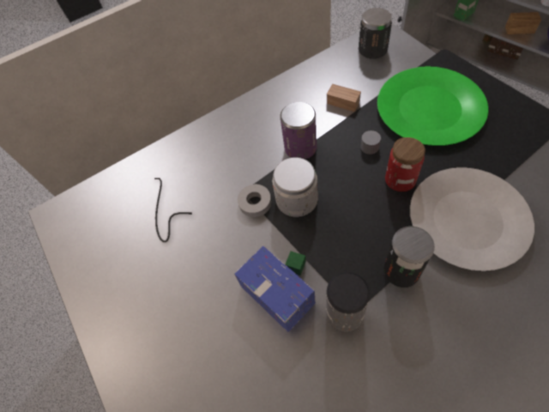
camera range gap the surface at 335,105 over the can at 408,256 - 34 centimeters.
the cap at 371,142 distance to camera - 87 centimeters.
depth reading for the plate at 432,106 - 94 centimeters.
